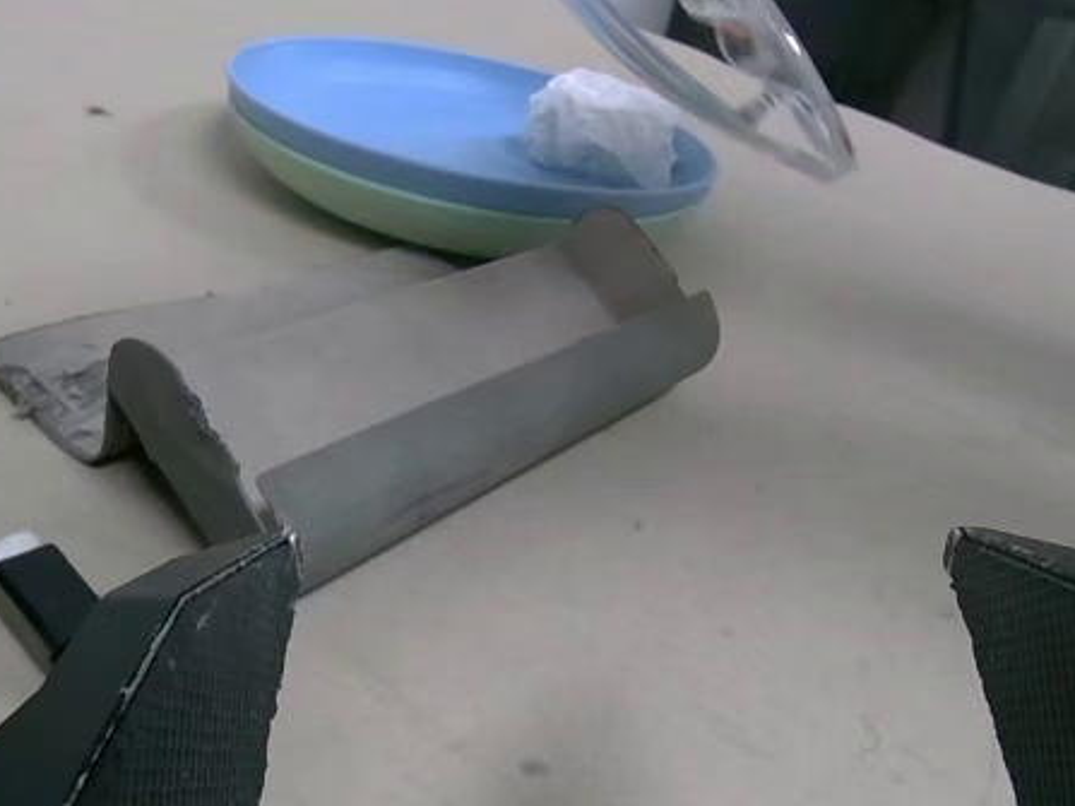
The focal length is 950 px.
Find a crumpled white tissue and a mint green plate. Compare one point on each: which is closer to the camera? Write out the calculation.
Crumpled white tissue: at (600, 128), depth ≈ 32.7 cm
Mint green plate: at (405, 205), depth ≈ 27.3 cm
Depths: 27.3 < 32.7
Answer: mint green plate
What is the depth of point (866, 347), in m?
0.318
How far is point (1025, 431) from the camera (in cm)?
29.5
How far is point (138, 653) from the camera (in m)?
0.067
